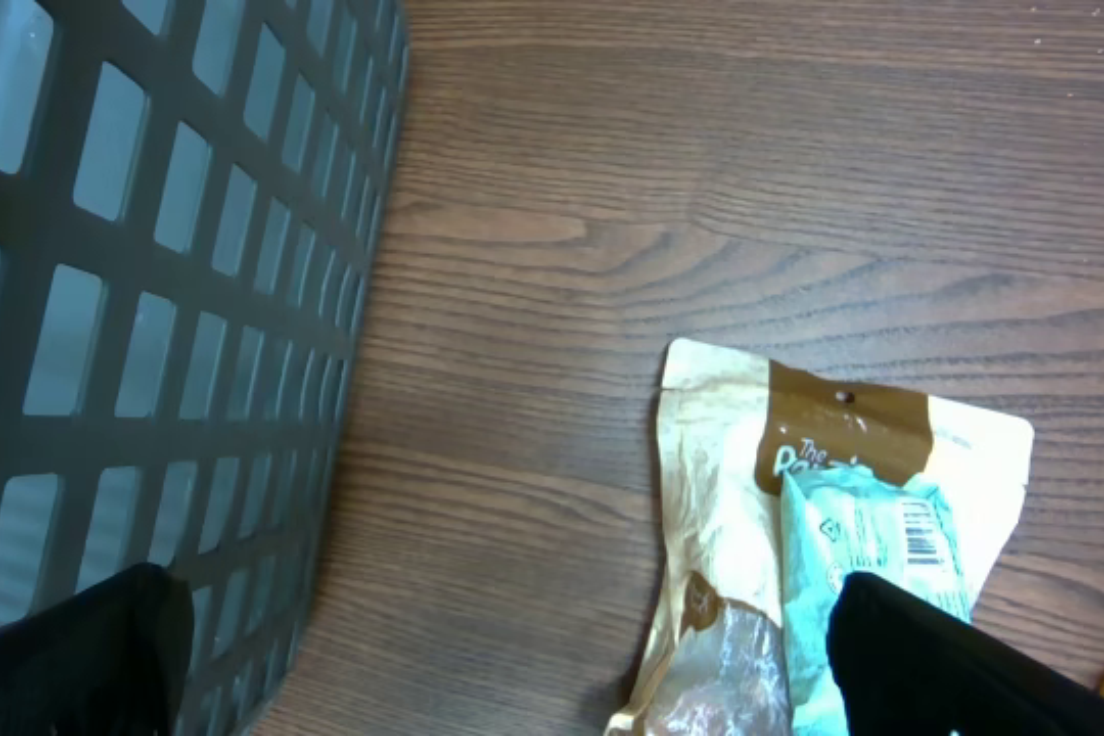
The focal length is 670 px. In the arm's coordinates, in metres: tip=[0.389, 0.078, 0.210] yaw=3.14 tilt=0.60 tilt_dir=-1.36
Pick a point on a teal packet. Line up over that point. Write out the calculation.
Teal packet: at (865, 524)
Going straight down, the gripper lands at: (560, 501)
Gap right in the picture ≈ 0.115 m
Gap up in the picture ≈ -0.004 m
Picture right, in the arm's axes = (cos(yaw), sin(yaw)) = (cos(3.14), sin(3.14)) = (-1.000, 0.002)
Picture up, in the arm's axes = (-sin(yaw), cos(yaw)) = (-0.002, -1.000)
Move = gap right × picture right + gap up × picture up = 0.115 × (-1.000, 0.002) + (-0.004) × (-0.002, -1.000) = (-0.115, 0.004) m
Target = tip + move = (0.389, 0.078) + (-0.115, 0.004) = (0.274, 0.082) m
Length of the move = √((-0.115)² + 0.004²) = 0.115 m
Already lined up (within 0.02 m)? 0.115 ≥ 0.02, so no
